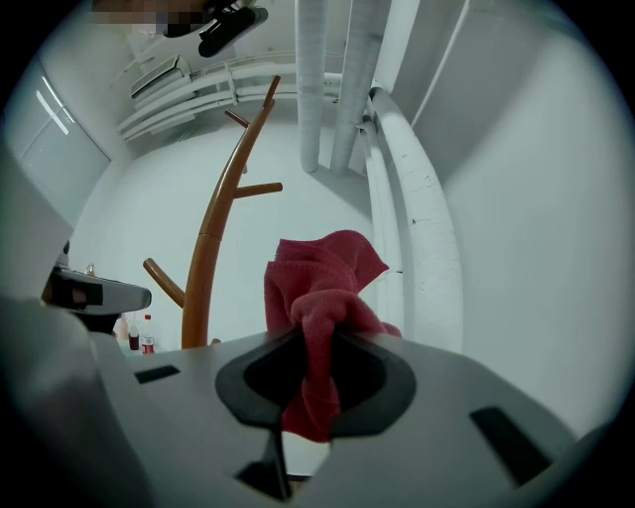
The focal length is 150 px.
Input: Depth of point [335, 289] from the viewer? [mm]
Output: 104
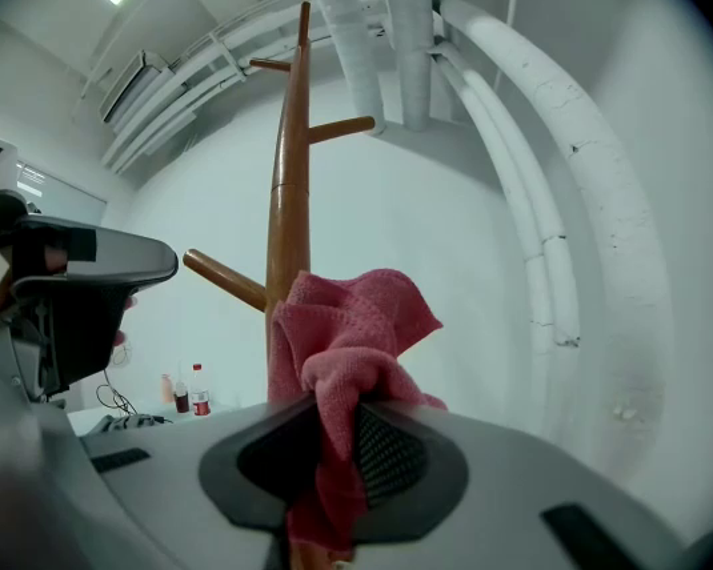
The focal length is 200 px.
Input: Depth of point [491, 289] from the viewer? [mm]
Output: 592
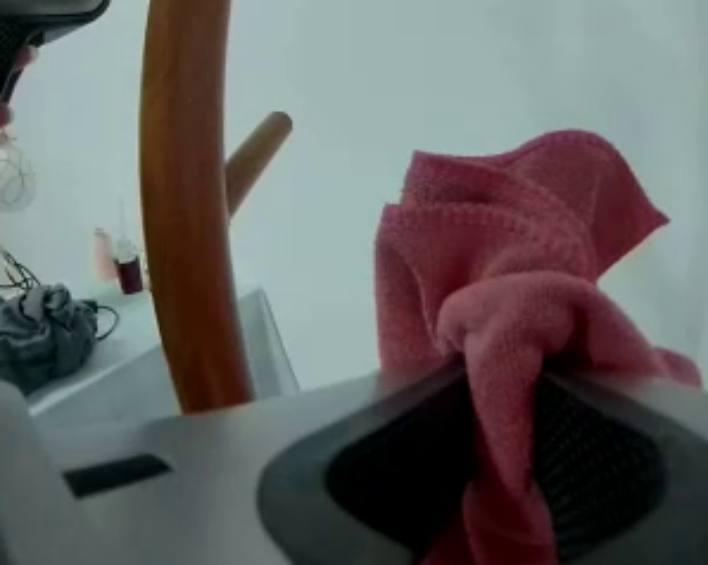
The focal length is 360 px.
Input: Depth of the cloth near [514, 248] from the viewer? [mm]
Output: 97
